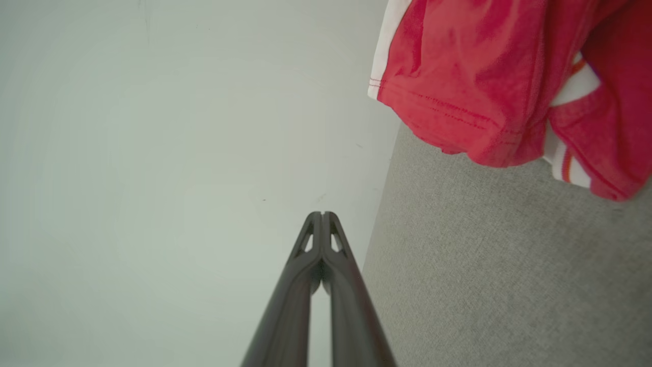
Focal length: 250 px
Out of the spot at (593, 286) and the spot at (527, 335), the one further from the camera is the spot at (527, 335).
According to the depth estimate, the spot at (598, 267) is 0.118 metres from the camera.
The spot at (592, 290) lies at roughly 0.119 metres from the camera.
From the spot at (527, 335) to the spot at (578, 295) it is 0.042 metres.
